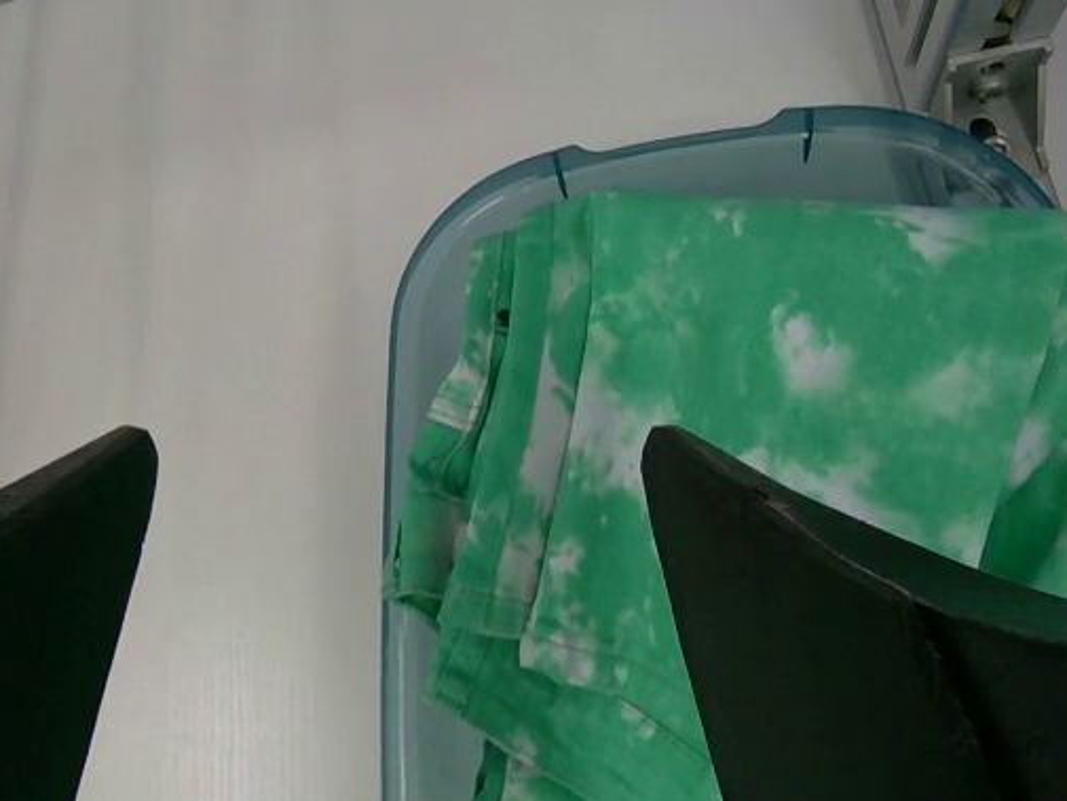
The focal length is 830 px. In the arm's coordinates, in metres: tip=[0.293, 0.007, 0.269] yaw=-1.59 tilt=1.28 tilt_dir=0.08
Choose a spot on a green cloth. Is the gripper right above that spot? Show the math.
Green cloth: at (852, 347)
Where the gripper would land: (568, 560)
Offset right in the image ~ 0.104 m
Offset up in the image ~ 0.059 m
Image right, in the arm's axes = (cos(yaw), sin(yaw)) = (cos(-1.59), sin(-1.59)) = (-0.019, -1.000)
Image up, in the arm's axes = (-sin(yaw), cos(yaw)) = (1.000, -0.019)
Move = offset right * image right + offset up * image up = 0.104 * (-0.019, -1.000) + 0.059 * (1.000, -0.019) = (0.057, -0.105) m
New position = tip + move = (0.293, 0.007) + (0.057, -0.105) = (0.350, -0.098) m
Length of the move = sqrt(0.057**2 + (-0.105)**2) = 0.119 m
Lined up (within 0.02 m)? 0.119 >= 0.02, so no
